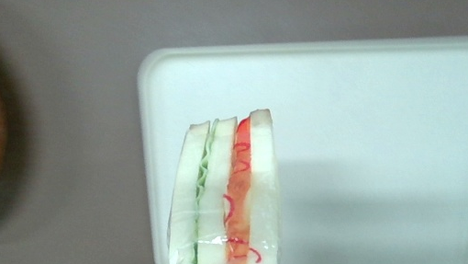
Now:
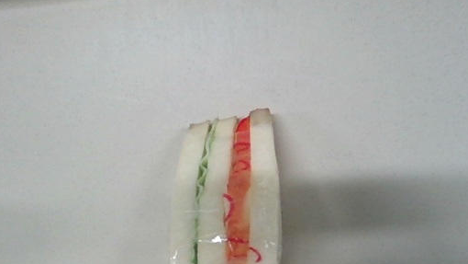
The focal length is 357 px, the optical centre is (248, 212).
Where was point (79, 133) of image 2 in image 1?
hidden
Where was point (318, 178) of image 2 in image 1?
[372, 160]
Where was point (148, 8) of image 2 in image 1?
[291, 62]
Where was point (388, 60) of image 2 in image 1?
[416, 99]
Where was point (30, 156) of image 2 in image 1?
hidden
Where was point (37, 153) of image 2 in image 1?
hidden
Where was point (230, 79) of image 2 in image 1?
[331, 103]
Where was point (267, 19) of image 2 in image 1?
[354, 73]
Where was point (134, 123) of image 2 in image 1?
[274, 122]
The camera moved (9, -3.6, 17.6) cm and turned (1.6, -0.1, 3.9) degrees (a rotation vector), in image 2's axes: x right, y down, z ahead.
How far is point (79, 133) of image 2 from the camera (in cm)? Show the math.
In image 1: hidden, so can't triangulate
Depth by eye ≈ 21.4 cm
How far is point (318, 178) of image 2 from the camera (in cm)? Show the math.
In image 1: (372, 160)
Lens distortion: small
Corrected for the turn = (372, 160) rotated by (-1.6, 0.1, -3.9) degrees = (369, 162)
Disparity in x = 369 - 318 = 51 px
Pixels from centre = 369 - 248 = 121 px
Depth = (focal length · move right - pixels from centre · move ahead) / disparity = (357 · 9 - 121 · 17.6) / 51 = (3213 - 2129.6) / 51 = 1083.4 / 51 = 21.2 cm
